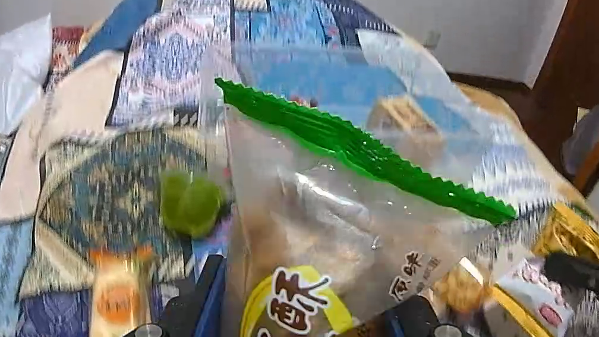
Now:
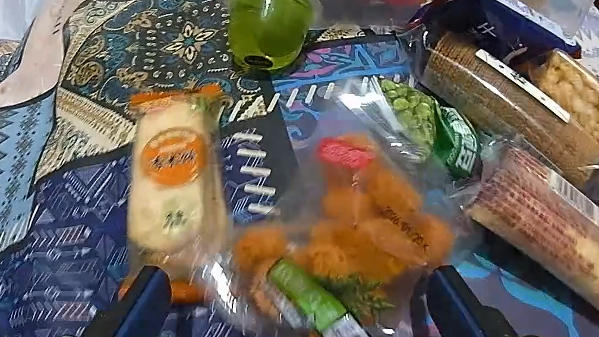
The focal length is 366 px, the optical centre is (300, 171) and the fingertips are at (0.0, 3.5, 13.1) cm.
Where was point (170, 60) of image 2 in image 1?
[121, 215]
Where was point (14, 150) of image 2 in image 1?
[0, 260]
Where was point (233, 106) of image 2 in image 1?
[161, 265]
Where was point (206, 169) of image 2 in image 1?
[140, 313]
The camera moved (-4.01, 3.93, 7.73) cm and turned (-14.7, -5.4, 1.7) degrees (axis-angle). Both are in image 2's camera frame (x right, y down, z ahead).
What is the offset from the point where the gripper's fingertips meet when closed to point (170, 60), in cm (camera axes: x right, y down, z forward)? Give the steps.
Same point in image 1: (121, 215)
Lens distortion: too large to triangulate
Depth by eye ≈ 22.1 cm
Right of the camera ≈ -8.5 cm
Down from the camera ≈ -7.3 cm
From the fingertips = (right, down, depth) - fingertips = (-8.5, -7.3, 22.1) - (0.0, 3.5, 13.1) = (-8.5, -10.8, 9.0) cm
Between the fingers? no
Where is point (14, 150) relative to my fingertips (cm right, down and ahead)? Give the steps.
Same point in image 1: (0, 260)
Lens distortion: too large to triangulate
Depth by eye ≈ 21.0 cm
Right of the camera ≈ -21.2 cm
Down from the camera ≈ -1.6 cm
From the fingertips = (right, down, depth) - fingertips = (-21.2, -1.6, 21.0) - (0.0, 3.5, 13.1) = (-21.2, -5.1, 7.9) cm
Between the fingers? no
